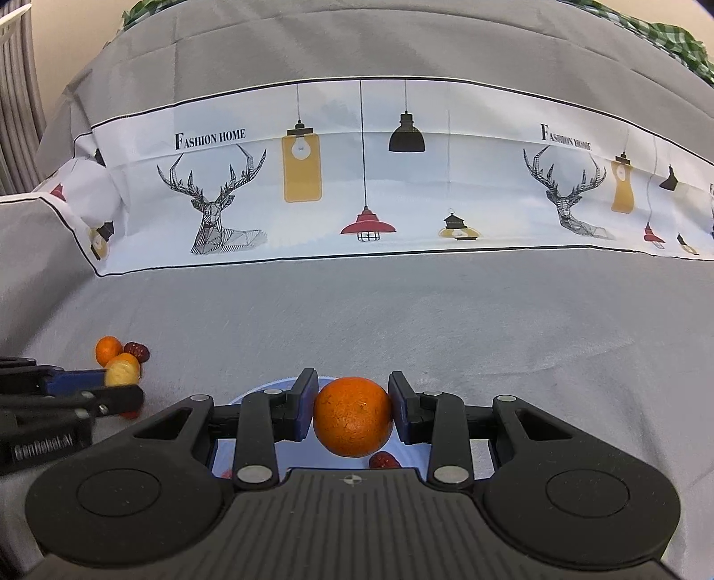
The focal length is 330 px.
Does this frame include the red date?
Yes
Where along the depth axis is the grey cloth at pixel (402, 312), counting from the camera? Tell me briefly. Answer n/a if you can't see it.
Approximately 14.6 inches.
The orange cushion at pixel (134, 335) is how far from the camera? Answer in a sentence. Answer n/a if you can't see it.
n/a
